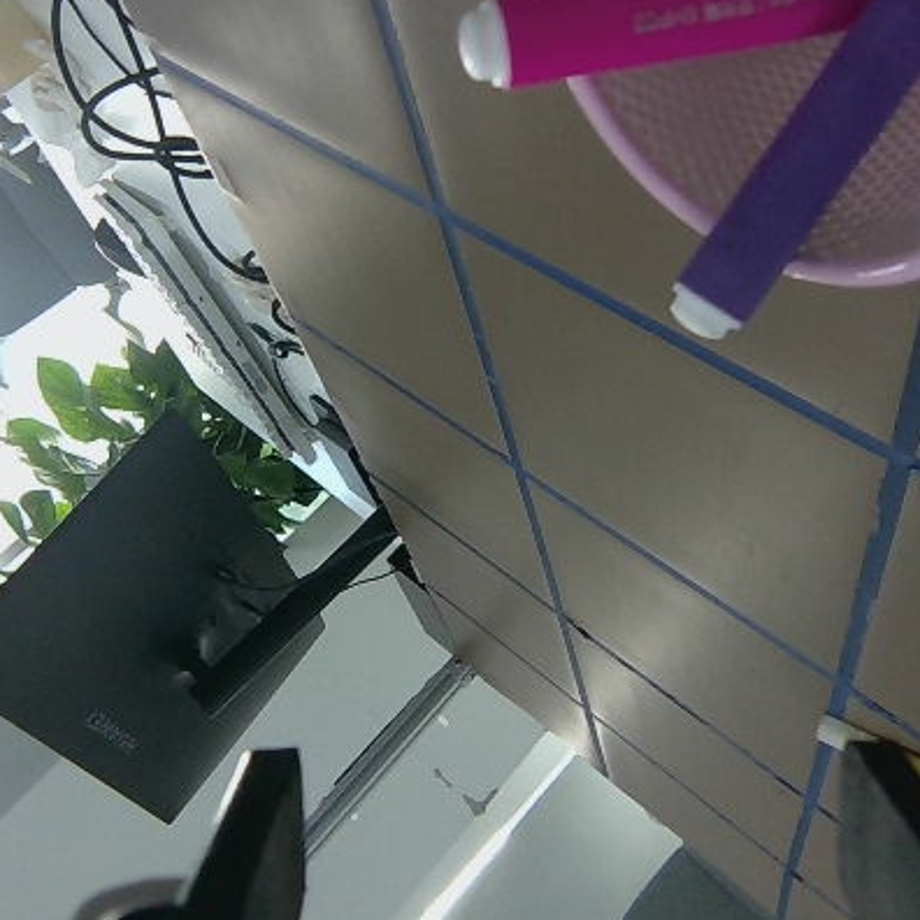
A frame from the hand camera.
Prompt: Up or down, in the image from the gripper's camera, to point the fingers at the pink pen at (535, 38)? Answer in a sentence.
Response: It's up.

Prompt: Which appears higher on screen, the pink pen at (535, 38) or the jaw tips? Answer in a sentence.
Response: In the frame, the pink pen at (535, 38) appears higher than the jaw tips.

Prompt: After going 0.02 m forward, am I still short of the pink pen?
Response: Yes

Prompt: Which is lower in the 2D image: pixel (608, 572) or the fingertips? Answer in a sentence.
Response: In the 2D image, the fingertips appear lower than pixel (608, 572).

